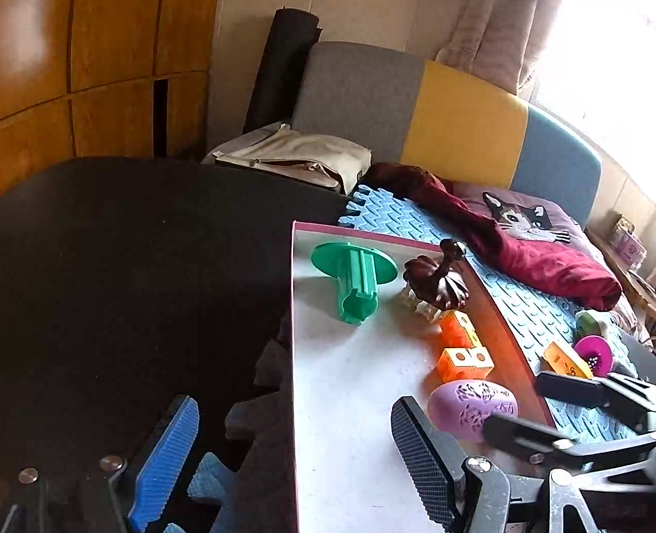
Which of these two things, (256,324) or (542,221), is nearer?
(256,324)

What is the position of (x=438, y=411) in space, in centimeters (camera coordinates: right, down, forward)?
(7.1, 8.6, 17.0)

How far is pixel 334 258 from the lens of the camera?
26.6 centimetres

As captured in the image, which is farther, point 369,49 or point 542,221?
point 369,49

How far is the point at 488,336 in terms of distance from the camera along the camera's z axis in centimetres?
25.8

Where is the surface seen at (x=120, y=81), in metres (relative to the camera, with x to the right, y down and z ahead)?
(-0.612, -0.620, 0.699)

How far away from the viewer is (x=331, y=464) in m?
0.147

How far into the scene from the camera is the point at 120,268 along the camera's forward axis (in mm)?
264

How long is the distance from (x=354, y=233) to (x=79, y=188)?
1.548 feet

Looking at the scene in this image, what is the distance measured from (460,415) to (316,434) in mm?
90

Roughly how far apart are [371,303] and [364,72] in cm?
94.9

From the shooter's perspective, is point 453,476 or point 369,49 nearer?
point 453,476

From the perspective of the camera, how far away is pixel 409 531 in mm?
121

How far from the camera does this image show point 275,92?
1000 millimetres

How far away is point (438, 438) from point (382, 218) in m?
0.362

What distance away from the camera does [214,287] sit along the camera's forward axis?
26.6cm

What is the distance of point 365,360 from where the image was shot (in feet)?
0.701

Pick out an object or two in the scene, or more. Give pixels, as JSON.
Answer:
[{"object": "window", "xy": [628, 60]}]
